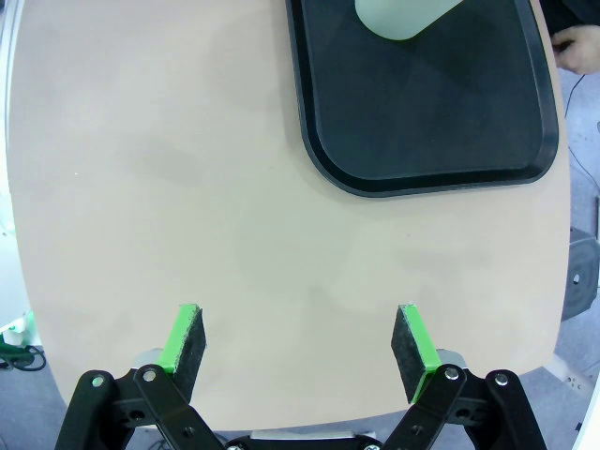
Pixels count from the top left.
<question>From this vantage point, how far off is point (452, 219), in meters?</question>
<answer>around 0.293 m</answer>
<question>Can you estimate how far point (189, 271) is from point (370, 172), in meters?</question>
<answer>around 0.178 m</answer>
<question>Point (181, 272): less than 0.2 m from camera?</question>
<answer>no</answer>
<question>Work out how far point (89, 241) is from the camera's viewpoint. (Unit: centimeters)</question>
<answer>around 27.9 cm</answer>
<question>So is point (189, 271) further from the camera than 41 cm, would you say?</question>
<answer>no</answer>
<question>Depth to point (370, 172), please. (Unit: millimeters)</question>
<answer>around 277 mm</answer>
